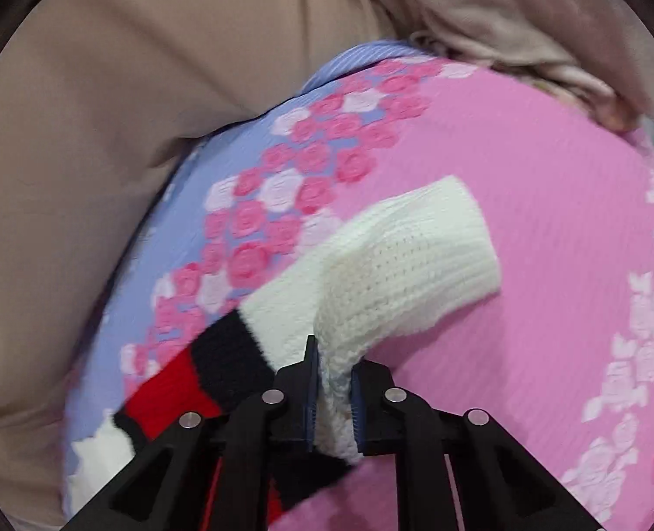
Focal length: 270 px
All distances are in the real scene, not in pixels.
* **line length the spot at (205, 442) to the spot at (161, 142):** 11.1 in
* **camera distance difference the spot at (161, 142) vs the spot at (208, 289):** 1.6 in
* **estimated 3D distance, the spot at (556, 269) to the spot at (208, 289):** 8.4 in
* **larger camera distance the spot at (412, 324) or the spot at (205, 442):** the spot at (412, 324)
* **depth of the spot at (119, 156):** 7.8 in
